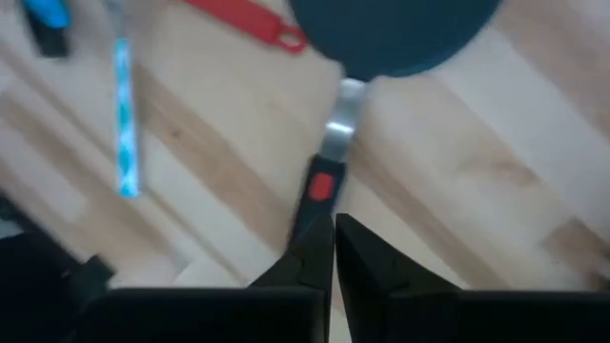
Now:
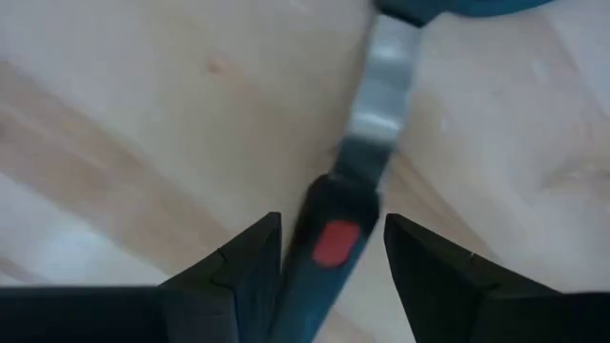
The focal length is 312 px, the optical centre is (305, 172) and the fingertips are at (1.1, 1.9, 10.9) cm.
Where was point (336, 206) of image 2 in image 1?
[321, 167]
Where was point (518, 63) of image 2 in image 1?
[428, 101]
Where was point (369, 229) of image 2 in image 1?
[340, 179]
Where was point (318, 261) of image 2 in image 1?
[313, 198]
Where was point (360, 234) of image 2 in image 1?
[334, 183]
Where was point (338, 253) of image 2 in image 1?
[323, 191]
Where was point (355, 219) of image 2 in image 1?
[330, 174]
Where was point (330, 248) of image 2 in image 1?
[319, 190]
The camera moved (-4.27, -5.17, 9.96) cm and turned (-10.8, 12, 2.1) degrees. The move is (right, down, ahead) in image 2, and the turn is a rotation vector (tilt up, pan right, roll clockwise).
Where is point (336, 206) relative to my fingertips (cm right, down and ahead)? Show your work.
Same point in image 1: (321, 167)
Lens distortion: small
With the camera's turn undone = (321, 167) rotated by (10.8, -12, -2.1) degrees = (253, 107)
Parallax in y = 107 - 206 = -99 px
Pixels from centre = 107 - 172 = -65 px
Depth = (focal length × move down - pixels from centre × move ahead) / parallax = (312 × (-5.17) - (-65) × 9.96) / (-99) = (-1613.04 - (-647.4)) / (-99) = -965.64 / (-99) = 9.8 cm
Right of the camera = (x - centre x) × depth / focal length = (336 - 305) × 9.8 / 312 = 1.0 cm
Down from the camera = (y - centre y) × depth / focal length = (206 - 172) × 9.8 / 312 = 1.1 cm
Offset = (right, down, depth) - fingertips = (1.0, 1.1, 9.8) - (1.1, 1.9, 10.9) = (-0.1, -0.8, -1.1) cm
Between the fingers? maybe
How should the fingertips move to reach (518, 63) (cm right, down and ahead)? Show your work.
Same point in image 1: (428, 101)
Lens distortion: small
With the camera's turn undone = (428, 101) rotated by (10.8, -12, -2.1) degrees = (359, 38)
Parallax in x = 359 - 518 = -159 px
Pixels from centre = 359 - 305 = 54 px
Depth = (focal length × move right - pixels from centre × move ahead) / parallax = (312 × (-4.27) - 54 × 9.96) / (-159) = (-1332.24 - 537.84) / (-159) = -1870.08 / (-159) = 11.8 cm
Right of the camera ≈ 8.2 cm
Down from the camera ≈ -4.2 cm
Offset = (right, down, depth) - fingertips = (8.2, -4.2, 11.8) - (1.1, 1.9, 10.9) = (7.1, -6.1, 0.9) cm
Between the fingers? no
